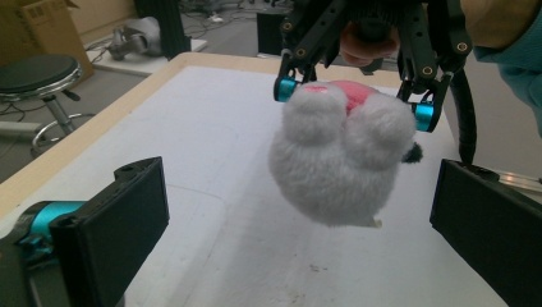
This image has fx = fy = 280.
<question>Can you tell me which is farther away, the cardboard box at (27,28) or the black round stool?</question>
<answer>cardboard box</answer>
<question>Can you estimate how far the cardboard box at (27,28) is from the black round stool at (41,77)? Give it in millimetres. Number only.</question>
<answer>953</answer>
